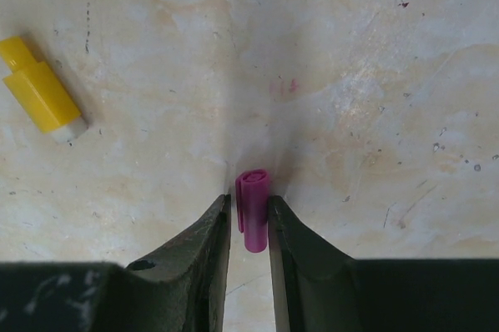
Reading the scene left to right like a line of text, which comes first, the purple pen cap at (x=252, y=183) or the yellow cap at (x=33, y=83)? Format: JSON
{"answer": "the yellow cap"}
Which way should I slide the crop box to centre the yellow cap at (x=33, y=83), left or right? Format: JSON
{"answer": "left"}
